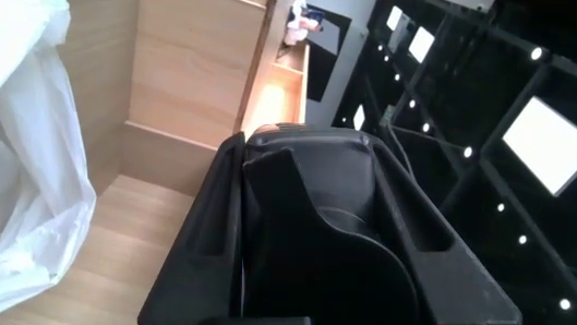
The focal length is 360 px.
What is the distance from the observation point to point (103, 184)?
75.1cm

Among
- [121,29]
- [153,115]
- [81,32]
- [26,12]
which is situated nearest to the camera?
[26,12]

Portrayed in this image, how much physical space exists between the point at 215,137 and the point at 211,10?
0.267 m

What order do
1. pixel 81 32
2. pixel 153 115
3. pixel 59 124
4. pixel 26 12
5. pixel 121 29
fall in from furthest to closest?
pixel 153 115 > pixel 121 29 > pixel 81 32 > pixel 59 124 > pixel 26 12

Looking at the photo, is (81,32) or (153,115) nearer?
(81,32)

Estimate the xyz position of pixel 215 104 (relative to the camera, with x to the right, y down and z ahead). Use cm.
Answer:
(-15.8, -12.6, 76.2)

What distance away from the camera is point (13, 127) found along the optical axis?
0.388 metres

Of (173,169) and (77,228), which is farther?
(173,169)

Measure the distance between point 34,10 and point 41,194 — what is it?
257mm

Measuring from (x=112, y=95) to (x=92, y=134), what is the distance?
91 mm

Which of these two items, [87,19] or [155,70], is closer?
[87,19]

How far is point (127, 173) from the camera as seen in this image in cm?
83.0

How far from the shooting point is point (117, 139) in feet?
2.509

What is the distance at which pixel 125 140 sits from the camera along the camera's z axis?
0.789 m

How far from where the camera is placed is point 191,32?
0.695 meters

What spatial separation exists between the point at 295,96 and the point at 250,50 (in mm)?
830

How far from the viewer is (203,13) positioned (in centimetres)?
68.0

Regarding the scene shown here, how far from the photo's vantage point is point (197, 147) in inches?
31.08

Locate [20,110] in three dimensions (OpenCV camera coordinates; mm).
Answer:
(-300, -58, 379)

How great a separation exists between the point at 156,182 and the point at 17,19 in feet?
1.982

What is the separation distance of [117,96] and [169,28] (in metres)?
0.171

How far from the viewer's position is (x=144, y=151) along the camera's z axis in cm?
80.0

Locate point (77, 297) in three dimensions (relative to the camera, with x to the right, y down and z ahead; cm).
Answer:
(-33.5, 21.4, 54.4)
